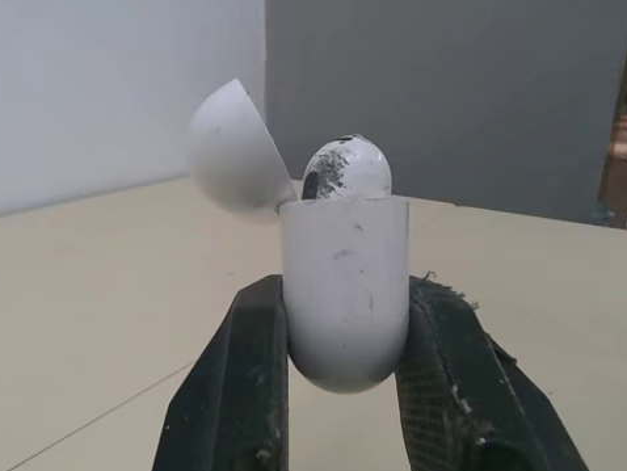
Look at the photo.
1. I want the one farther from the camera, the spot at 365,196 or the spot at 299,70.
The spot at 299,70.
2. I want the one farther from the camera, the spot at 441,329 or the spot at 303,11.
The spot at 303,11.
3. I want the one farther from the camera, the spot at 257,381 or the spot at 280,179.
The spot at 280,179.
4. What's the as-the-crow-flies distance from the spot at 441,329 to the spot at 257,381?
Approx. 2.7 centimeters.
